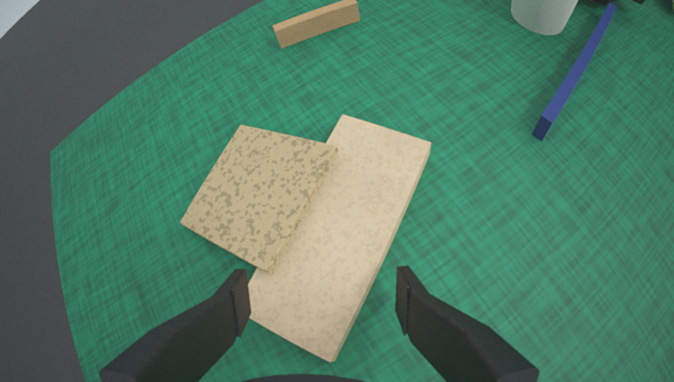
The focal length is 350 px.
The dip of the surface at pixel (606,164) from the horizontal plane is 0 deg.
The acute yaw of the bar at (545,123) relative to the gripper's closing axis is 44 deg.
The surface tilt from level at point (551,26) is 84 deg.
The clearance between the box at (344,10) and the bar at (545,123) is 0.162 meters.
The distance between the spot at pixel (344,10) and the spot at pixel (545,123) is 0.172 meters.
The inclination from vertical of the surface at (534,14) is 6 deg.
